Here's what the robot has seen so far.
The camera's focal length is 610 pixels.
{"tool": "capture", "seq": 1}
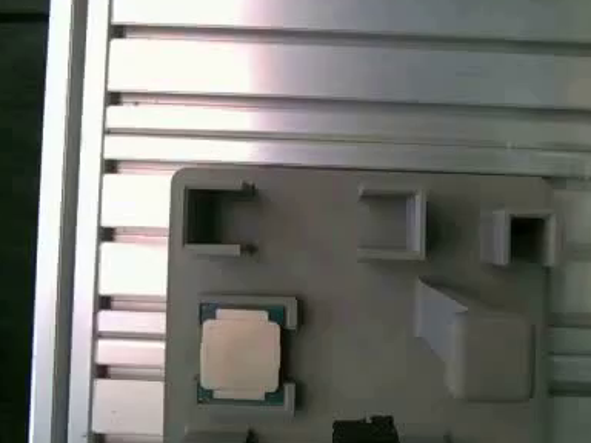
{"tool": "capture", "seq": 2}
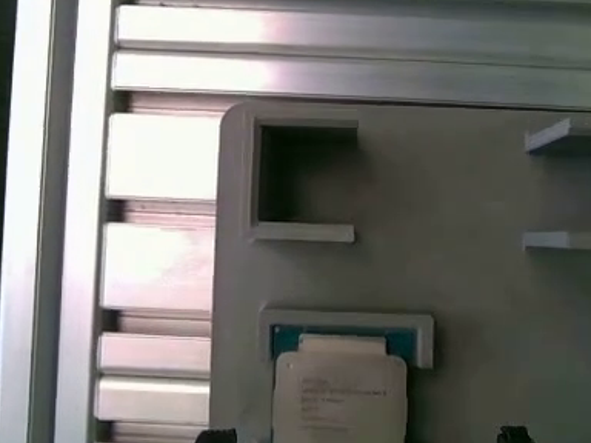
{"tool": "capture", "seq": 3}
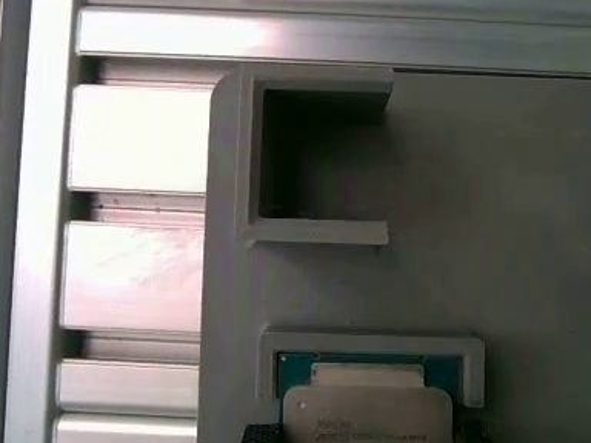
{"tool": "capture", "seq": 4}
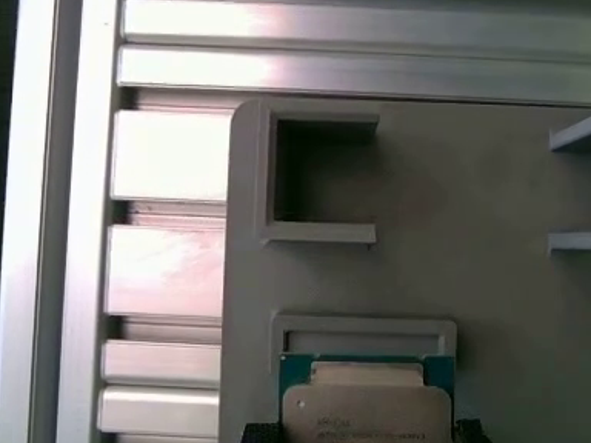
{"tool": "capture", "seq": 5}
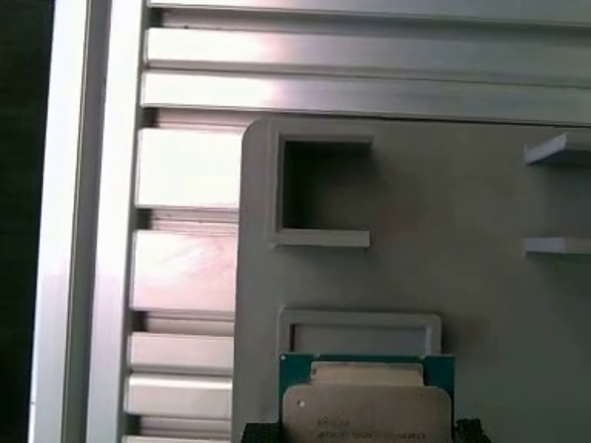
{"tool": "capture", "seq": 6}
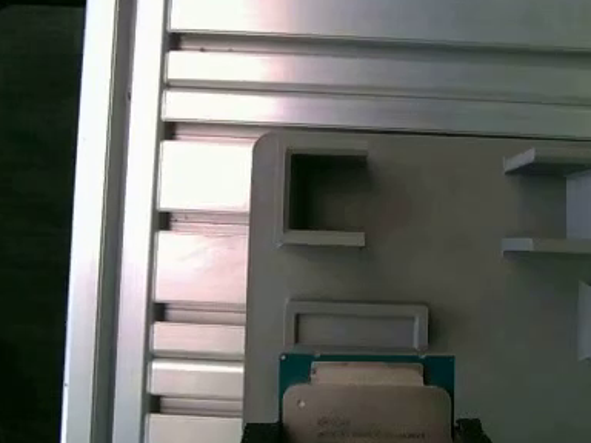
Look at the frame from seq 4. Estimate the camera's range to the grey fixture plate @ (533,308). 7.9 in
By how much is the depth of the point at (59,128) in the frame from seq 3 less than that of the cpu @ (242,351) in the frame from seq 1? 6.1 in
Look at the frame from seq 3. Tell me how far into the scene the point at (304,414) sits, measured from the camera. 6.0 in
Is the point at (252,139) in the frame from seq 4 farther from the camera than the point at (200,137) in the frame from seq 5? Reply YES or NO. NO
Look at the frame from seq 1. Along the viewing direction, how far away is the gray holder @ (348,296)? 13.7 in
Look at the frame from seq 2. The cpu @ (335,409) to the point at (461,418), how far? 1.8 in
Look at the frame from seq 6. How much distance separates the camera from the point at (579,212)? 9.6 in
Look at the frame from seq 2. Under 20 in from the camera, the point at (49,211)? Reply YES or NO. YES
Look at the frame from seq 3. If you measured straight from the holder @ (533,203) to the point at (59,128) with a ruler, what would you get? 5.4 in
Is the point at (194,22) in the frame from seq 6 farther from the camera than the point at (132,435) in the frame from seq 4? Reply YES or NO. YES
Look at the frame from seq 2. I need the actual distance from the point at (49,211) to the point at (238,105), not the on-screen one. 3.1 in
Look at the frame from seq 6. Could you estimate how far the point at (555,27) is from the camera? 10.4 in
